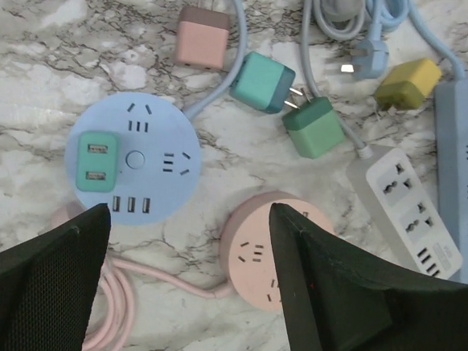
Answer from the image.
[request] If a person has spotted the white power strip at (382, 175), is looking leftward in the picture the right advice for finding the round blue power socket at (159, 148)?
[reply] yes
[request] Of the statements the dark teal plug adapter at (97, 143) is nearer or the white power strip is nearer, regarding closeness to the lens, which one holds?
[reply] the dark teal plug adapter is nearer
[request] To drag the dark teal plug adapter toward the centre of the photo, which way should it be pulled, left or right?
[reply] right
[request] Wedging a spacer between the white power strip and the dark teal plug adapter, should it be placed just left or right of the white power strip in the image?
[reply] left
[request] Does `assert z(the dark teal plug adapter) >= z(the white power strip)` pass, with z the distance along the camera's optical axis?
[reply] no
